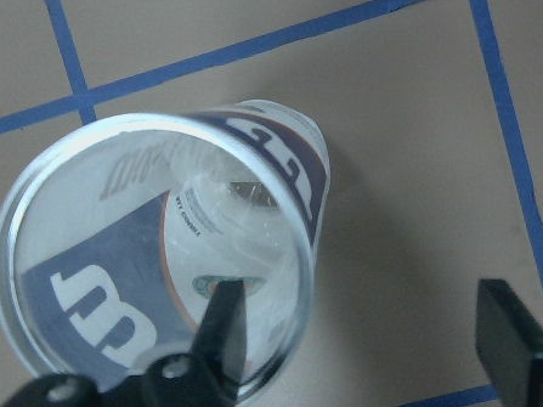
> what depth is the spot at (447, 163) at
Report lengths in inches.
about 13.0 inches
> How far is it from the spot at (476, 30) over to the spot at (294, 221)? Report lengths in inches.
about 8.7 inches
> Where along the depth axis is the spot at (392, 56), counting from the camera? Report lengths in inches.
about 12.8 inches
> which is nearer, the spot at (476, 30) or the spot at (294, 221)
the spot at (294, 221)
> Is the camera more than 3 inches away from the spot at (122, 327)? (Y/N)
Y
> hey which is further back, the spot at (527, 203) or the spot at (190, 335)
the spot at (527, 203)
> What's the as-the-crow-flies distance from the spot at (392, 56) to the spot at (190, 335)? Report lengths in inches.
about 8.1 inches
